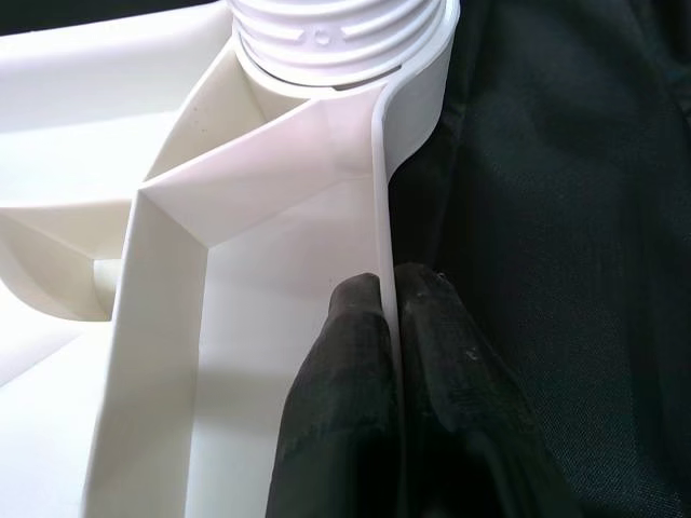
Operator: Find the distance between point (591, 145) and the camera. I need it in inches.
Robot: 5.2 in
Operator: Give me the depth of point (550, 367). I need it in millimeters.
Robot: 112 mm
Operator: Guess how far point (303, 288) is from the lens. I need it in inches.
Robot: 5.3 in
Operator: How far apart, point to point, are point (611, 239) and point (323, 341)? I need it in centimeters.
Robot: 9.5 cm
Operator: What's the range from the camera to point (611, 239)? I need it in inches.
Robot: 4.8 in
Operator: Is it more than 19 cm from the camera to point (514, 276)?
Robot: Nope
